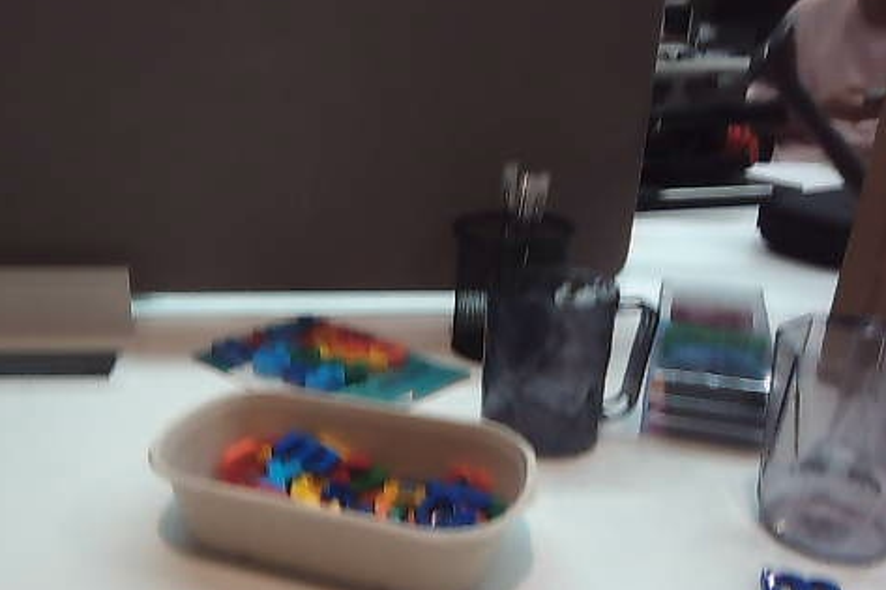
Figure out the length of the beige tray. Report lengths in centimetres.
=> approximately 17.1 cm
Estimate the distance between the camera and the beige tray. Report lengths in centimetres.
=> approximately 37.9 cm
